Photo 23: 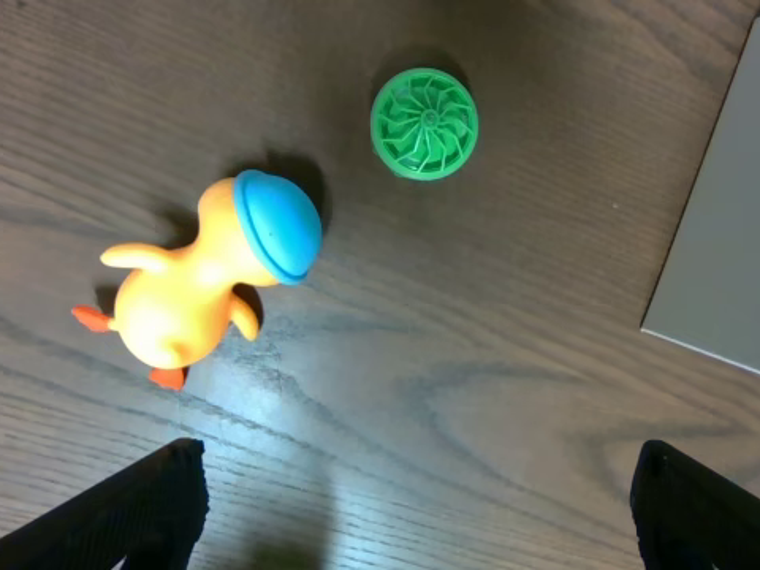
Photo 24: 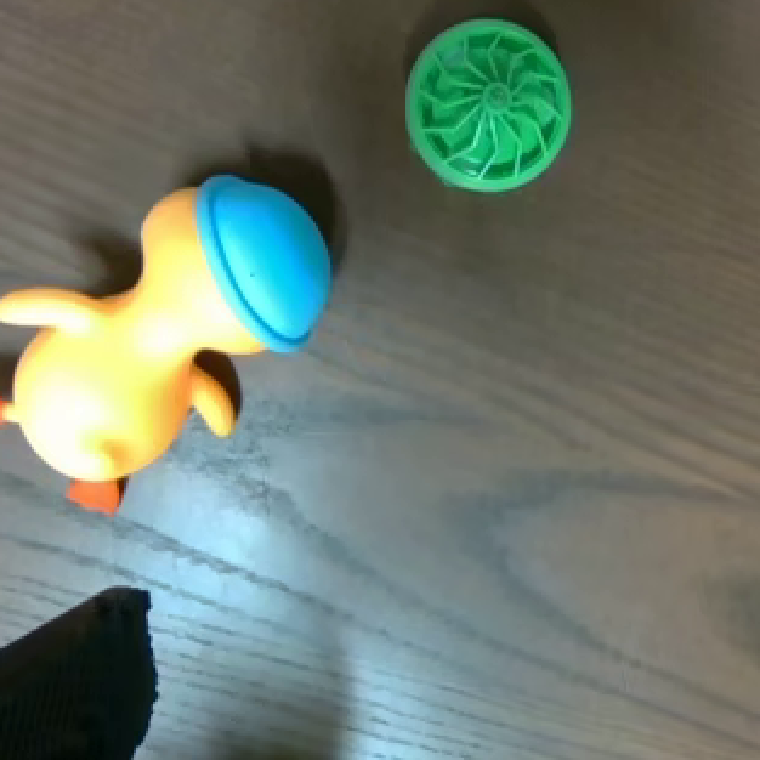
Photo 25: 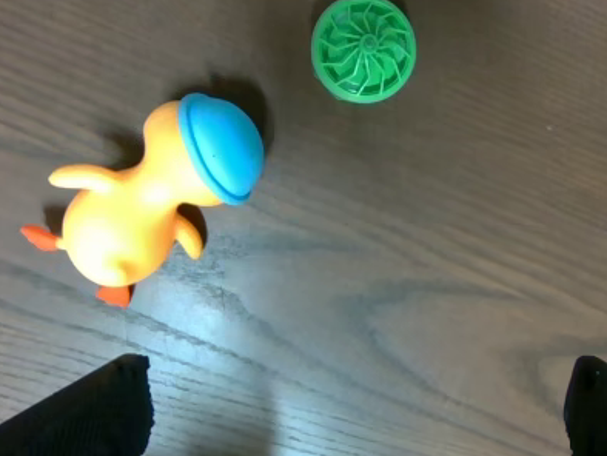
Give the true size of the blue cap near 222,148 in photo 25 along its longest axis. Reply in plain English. 2.0 in end to end.
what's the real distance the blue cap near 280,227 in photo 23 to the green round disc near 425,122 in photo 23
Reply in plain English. roughly 3.2 in
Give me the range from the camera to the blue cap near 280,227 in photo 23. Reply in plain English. Maybe 8.5 in.
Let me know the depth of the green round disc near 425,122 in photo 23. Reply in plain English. I'd say 9.4 in.
